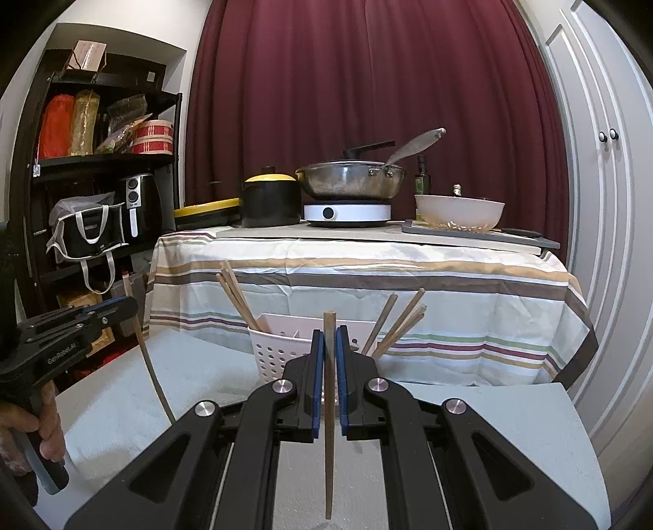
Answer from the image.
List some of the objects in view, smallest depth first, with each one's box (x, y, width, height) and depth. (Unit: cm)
- pink plastic basket: [248, 314, 127, 68]; 39.5 cm
- striped tablecloth: [144, 227, 453, 160]; 41.5 cm
- white bowl: [415, 195, 89, 37]; 49.6 cm
- stainless steel wok: [296, 128, 150, 72]; 56.4 cm
- white portable stove: [304, 200, 87, 28]; 60.0 cm
- black pot: [240, 172, 62, 55]; 72.5 cm
- dark glass bottle: [414, 155, 17, 65]; 76.9 cm
- black air fryer: [117, 173, 45, 70]; 81.2 cm

